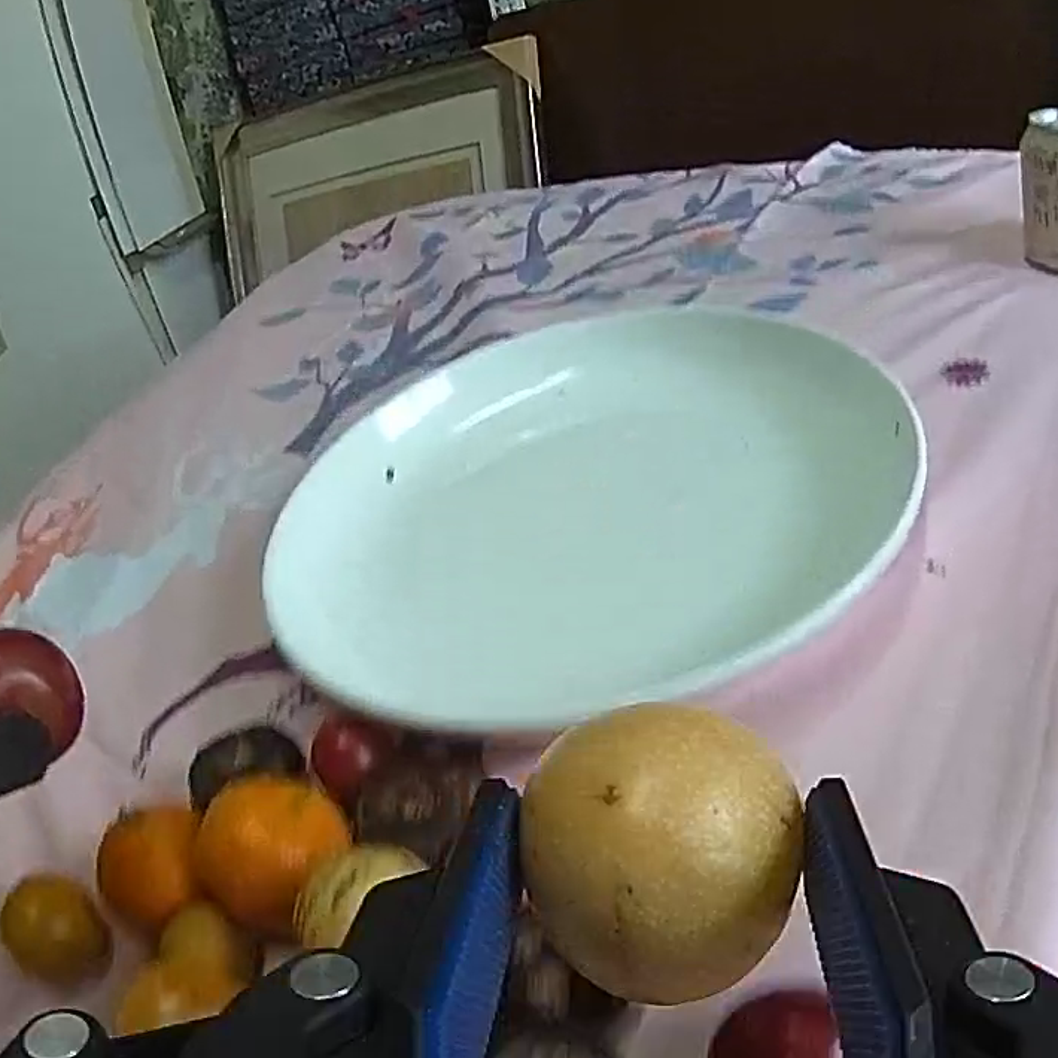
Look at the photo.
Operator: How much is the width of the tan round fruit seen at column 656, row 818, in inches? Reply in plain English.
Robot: 1.3 in
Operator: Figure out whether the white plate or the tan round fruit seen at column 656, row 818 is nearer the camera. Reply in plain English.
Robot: Going with the tan round fruit.
